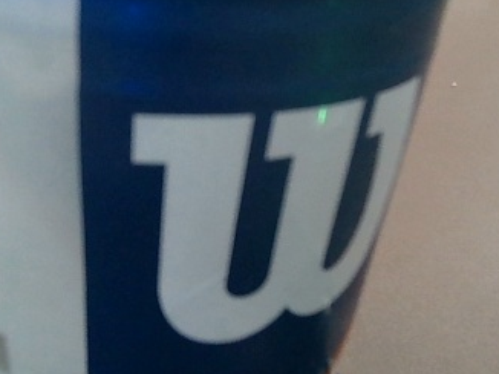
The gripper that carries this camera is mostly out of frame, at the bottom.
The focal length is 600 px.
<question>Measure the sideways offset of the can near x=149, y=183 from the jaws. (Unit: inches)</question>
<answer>Approximately 0.3 inches to the right.</answer>
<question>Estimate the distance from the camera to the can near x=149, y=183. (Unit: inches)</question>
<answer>Maybe 2.4 inches.</answer>
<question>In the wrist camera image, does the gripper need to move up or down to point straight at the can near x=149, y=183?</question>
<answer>Up, toward the can near x=149, y=183.</answer>
